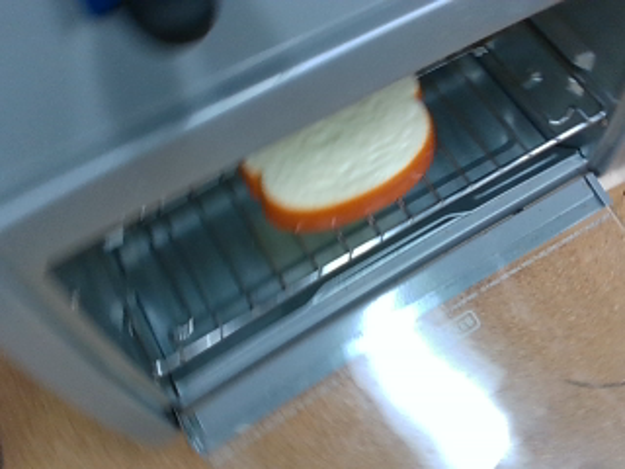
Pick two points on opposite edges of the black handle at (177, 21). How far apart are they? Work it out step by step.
Real size ≈ 1.7 cm
Opposite edges: (135, 21), (213, 21)
Size in pixels = 213 - 135 = 78 px
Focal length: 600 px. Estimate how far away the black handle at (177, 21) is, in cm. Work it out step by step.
Depth = focal length × real size / size in pixels = 600 × 1.7 / 78 = 13.1 cm
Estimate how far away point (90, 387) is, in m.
0.243
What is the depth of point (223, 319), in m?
0.286
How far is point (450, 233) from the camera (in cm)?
35.0
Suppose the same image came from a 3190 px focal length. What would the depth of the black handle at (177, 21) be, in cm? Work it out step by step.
Depth = focal length × real size / size in pixels = 3190 × 1.7 / 78 = 69.5 cm
